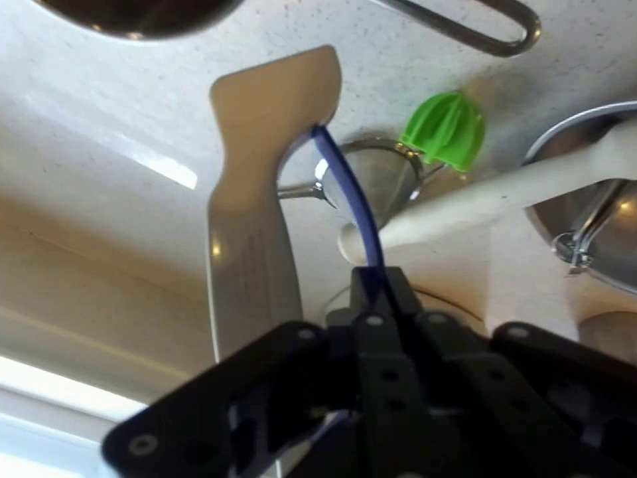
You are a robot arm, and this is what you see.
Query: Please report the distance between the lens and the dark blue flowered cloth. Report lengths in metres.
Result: No dark blue flowered cloth in this image
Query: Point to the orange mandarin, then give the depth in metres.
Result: Orange mandarin not found
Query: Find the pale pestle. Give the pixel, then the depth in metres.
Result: (515, 189), 0.384m
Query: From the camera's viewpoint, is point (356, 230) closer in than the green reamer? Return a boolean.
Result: False
